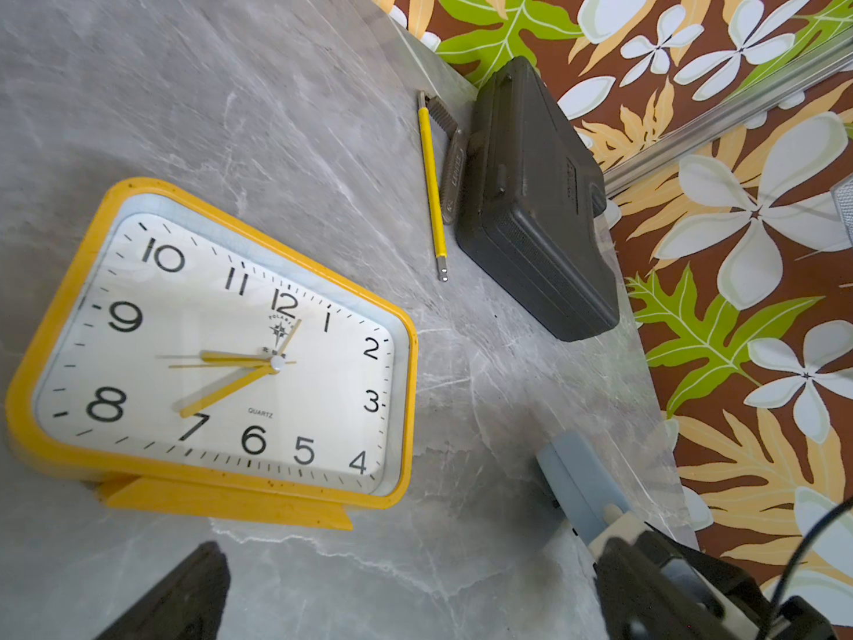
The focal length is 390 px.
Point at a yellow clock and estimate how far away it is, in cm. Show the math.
Location: (214, 385)
Edge pixels: (53, 300), (408, 482)
Span in the image = √((408 - 53)² + (482 - 300)²) = 399 px
Real span ≈ 14.5 cm
Distance = focal length · real span / span in the image = 390 · 14.5 / 399 = 14.2 cm
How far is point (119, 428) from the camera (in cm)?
12.7
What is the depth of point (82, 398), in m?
0.123
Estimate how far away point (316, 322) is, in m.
0.190
